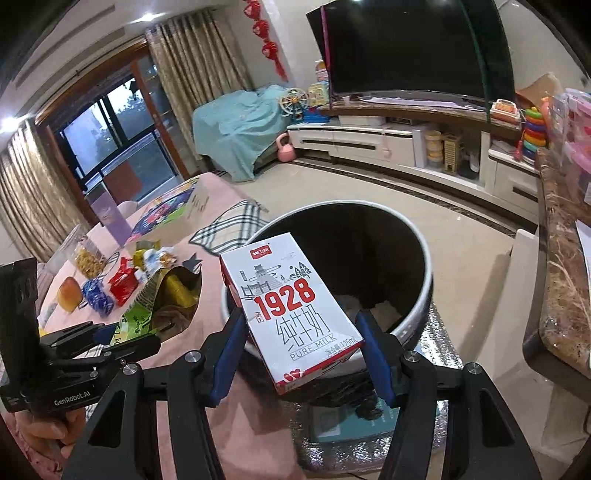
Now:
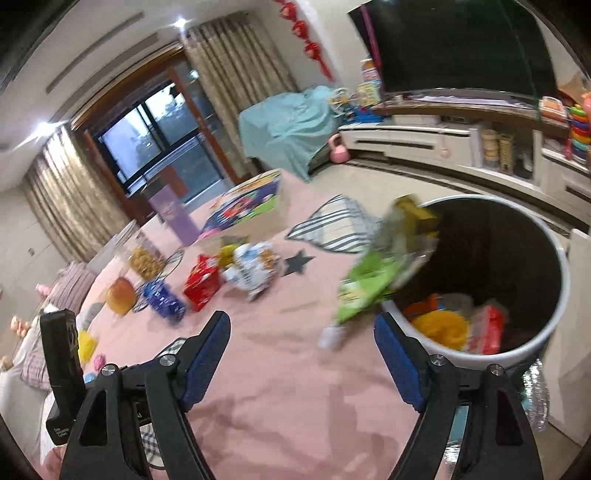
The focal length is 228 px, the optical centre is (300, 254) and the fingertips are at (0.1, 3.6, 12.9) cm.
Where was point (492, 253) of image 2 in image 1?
[378, 256]
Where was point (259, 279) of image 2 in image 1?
[157, 279]
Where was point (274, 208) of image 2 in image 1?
[182, 215]
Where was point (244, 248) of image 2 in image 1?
[149, 252]
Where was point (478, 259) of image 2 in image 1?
[365, 262]
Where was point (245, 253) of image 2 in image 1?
[150, 257]
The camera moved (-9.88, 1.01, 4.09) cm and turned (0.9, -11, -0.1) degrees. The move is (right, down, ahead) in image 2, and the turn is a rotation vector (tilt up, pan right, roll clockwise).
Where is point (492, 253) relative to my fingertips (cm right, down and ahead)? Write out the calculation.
Match in image 1: (378, 256)
Lens distortion: too large to triangulate
Estimated depth ≈ 21.3 cm
Right of the camera ≈ 24.3 cm
Down from the camera ≈ 0.0 cm
From the fingertips = (right, down, depth) − fingertips = (24.3, 0.0, 21.3) − (0.1, 3.6, 12.9) = (24.2, -3.6, 8.4) cm
Between the fingers? no
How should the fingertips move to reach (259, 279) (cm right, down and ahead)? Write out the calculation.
Match in image 1: (157, 279)
Lens distortion: too large to triangulate
Estimated depth ≈ 27.6 cm
Right of the camera = (x − centre x) × depth / focal length = (259 − 300) × 27.6 / 228 = -5.0 cm
Down from the camera = (y − centre y) × depth / focal length = (279 − 254) × 27.6 / 228 = 3.0 cm
From the fingertips = (right, down, depth) − fingertips = (-5.0, 3.0, 27.6) − (0.1, 3.6, 12.9) = (-5.1, -0.6, 14.7) cm
Between the fingers? no
